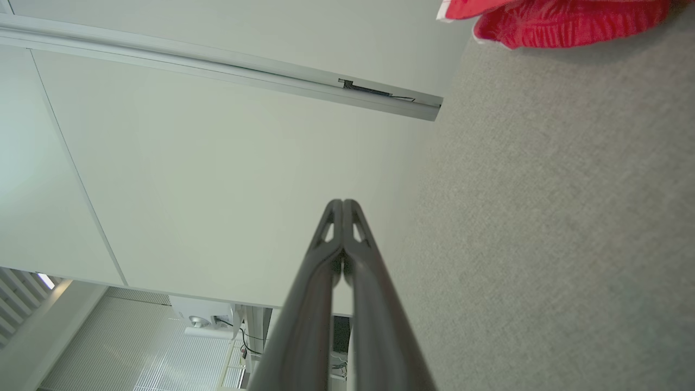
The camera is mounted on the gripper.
Input: Distance from camera to the spot at pixel (532, 287): does it exceed 81 mm? (Y/N)
Output: Y
Input: If you measured straight from the spot at pixel (468, 299) to the spot at pixel (303, 81) with a ruler, what would you get, in mm? Just the number.
Output: 581
Input: Tell me how far it is between the spot at pixel (506, 56) and the spot at pixel (532, 287). [mm] Just the number.
Output: 193
